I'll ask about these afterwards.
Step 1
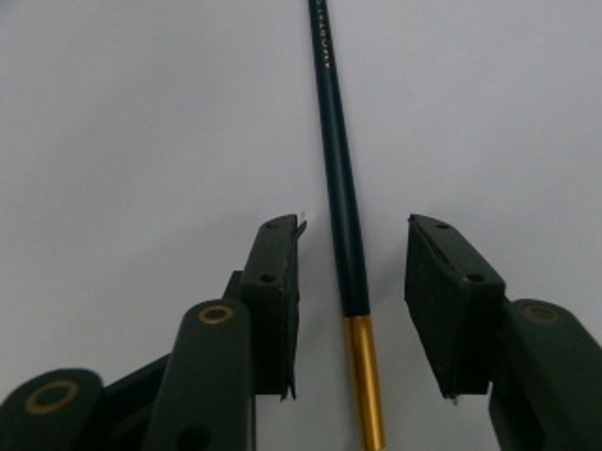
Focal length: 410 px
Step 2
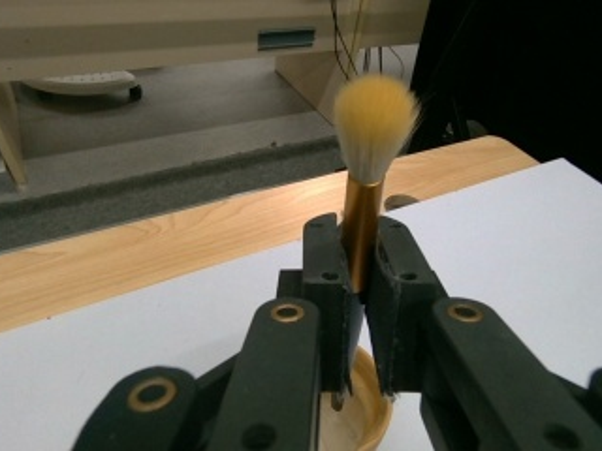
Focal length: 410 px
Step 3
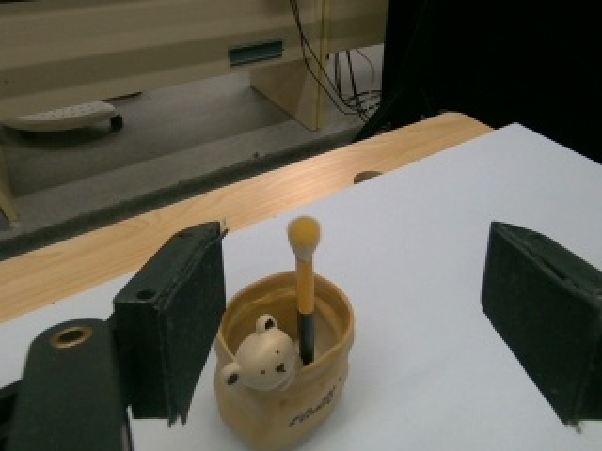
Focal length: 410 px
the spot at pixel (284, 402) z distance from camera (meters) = 0.207
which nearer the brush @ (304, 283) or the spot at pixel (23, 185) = brush @ (304, 283)
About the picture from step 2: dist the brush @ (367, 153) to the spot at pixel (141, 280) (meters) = 0.308
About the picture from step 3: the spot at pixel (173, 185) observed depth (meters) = 1.489
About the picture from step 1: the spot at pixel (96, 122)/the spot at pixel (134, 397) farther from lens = spot at pixel (96, 122)
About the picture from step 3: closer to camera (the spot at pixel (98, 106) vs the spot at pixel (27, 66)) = spot at pixel (27, 66)
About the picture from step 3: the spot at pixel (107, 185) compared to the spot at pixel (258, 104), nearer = spot at pixel (107, 185)
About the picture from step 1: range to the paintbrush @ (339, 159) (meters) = 0.116
